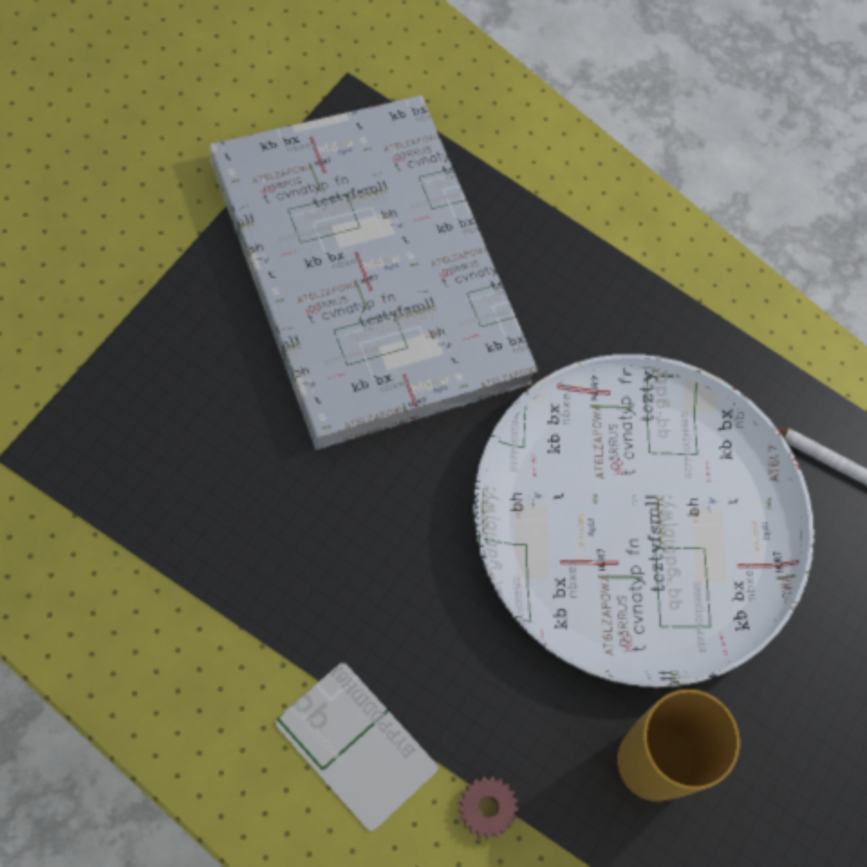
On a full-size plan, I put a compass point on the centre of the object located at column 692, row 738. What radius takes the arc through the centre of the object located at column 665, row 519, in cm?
around 15 centimetres
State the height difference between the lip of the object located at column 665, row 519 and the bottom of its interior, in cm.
around 2 centimetres
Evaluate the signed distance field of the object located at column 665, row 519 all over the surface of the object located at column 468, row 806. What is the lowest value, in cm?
around 8 centimetres
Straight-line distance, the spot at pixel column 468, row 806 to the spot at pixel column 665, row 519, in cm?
around 22 centimetres
